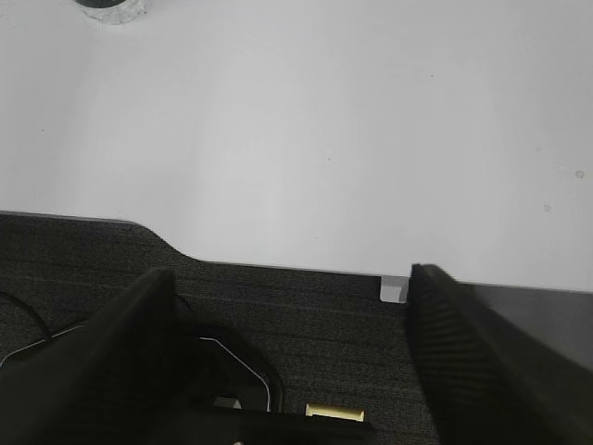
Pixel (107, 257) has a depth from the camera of 98 centimeters.
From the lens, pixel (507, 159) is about 33 centimeters away.
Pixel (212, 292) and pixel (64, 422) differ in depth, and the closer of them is pixel (64, 422).
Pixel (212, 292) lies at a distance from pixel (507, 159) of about 74 centimeters.
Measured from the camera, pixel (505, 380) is 7 centimeters away.
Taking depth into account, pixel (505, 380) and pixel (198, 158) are 29 centimeters apart.
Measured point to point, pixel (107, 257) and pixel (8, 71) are 70 centimeters apart.
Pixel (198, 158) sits 33 centimeters from the camera.
